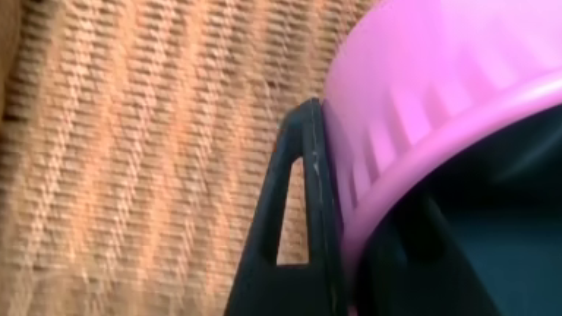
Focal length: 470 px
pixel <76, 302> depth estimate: 8 inches
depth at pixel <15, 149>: 8 inches
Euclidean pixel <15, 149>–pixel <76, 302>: 3 inches
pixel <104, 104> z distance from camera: 8 inches
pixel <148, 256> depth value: 8 inches
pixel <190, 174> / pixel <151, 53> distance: 2 inches
